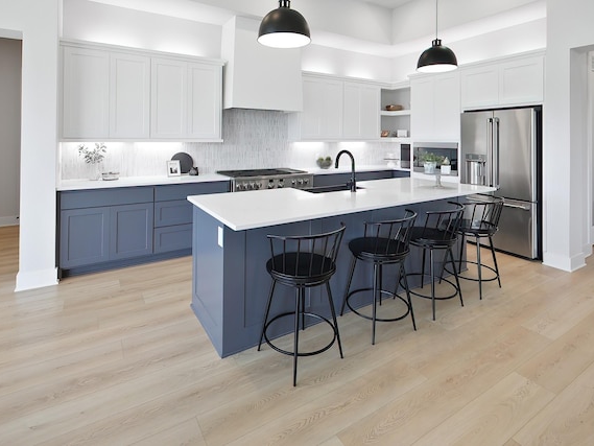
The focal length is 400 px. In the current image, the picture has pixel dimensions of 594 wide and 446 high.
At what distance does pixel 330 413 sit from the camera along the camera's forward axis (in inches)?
81.1

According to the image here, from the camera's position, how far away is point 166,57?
15.2ft

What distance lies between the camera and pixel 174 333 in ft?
9.52

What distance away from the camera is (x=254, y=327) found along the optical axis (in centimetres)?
272

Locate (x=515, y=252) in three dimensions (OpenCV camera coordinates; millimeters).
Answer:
(2676, 358, 4871)

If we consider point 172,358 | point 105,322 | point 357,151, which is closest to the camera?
point 172,358

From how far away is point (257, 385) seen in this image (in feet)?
7.52

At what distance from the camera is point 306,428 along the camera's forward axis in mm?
1946

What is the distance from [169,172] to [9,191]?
3278 mm

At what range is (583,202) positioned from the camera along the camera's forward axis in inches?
181

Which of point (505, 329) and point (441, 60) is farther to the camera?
point (441, 60)

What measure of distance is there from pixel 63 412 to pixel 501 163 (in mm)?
4966

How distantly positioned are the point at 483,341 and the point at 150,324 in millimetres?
2466

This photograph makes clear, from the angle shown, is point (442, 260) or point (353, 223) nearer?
point (353, 223)

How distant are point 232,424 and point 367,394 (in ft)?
2.49

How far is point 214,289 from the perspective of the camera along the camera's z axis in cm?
272

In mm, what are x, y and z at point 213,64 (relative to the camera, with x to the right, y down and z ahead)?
(-1054, -2001, 4988)

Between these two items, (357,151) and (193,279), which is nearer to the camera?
(193,279)

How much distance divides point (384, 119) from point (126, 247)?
16.4 feet

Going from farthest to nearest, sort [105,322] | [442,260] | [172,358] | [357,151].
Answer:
[357,151], [442,260], [105,322], [172,358]

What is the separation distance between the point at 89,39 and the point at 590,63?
5764mm

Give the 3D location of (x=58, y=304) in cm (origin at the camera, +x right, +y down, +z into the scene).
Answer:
(-203, 69, 337)

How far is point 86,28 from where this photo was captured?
4467mm
